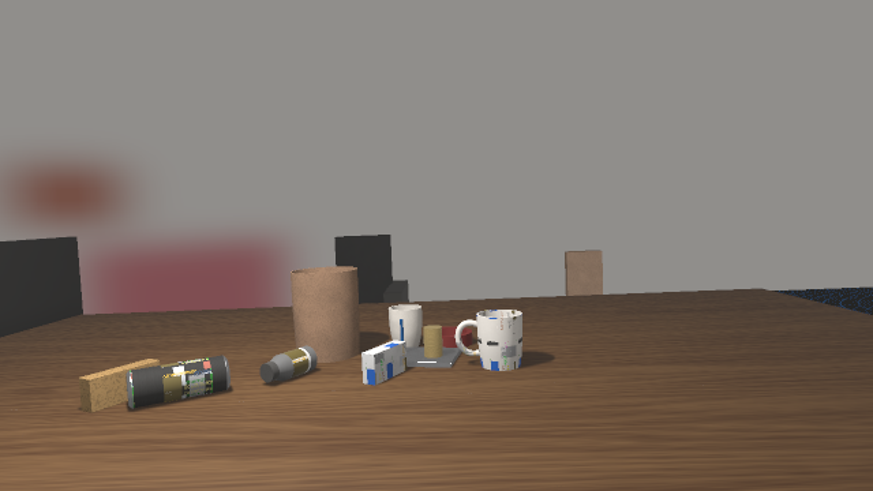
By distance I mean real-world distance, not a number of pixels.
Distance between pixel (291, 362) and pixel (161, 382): 18.5 centimeters
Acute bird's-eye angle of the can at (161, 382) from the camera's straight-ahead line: 59 degrees
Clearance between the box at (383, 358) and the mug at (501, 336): 8.3 centimeters
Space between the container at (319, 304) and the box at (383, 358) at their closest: 11.4 centimeters
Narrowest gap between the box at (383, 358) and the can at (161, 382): 19.7 centimeters
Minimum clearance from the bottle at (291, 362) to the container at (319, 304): 3.8 centimeters
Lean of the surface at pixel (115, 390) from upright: 0 degrees
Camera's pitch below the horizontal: 4 degrees
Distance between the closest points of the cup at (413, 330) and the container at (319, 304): 5.7 centimeters
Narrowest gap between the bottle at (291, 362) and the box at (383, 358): 11.2 centimeters
